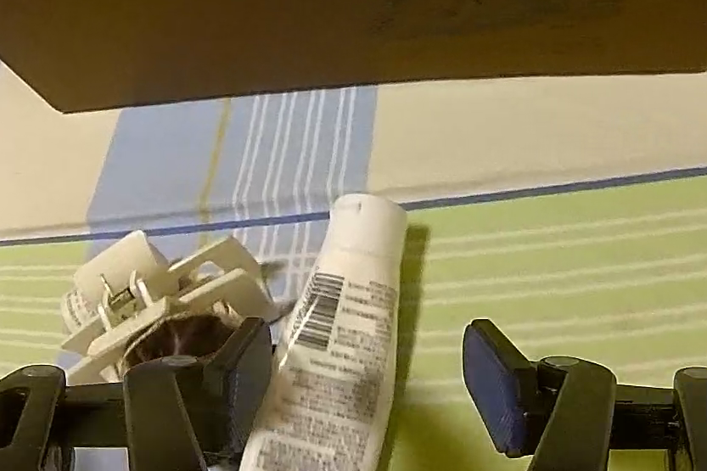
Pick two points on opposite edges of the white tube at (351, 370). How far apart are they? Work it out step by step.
Actual size ≈ 3.6 cm
Edge pixels: (286, 351), (393, 383)
Size in the image = √((393 - 286)² + (383 - 351)²) = 112 px
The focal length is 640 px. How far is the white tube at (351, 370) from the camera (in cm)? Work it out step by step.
Depth = focal length · actual size / size in the image = 640 · 3.6 / 112 = 20.6 cm
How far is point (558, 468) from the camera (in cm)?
6.6
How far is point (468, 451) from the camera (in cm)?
19.1
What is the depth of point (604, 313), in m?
0.20
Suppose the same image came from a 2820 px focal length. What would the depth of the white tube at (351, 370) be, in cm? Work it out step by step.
Depth = focal length · actual size / size in the image = 2820 · 3.6 / 112 = 90.6 cm
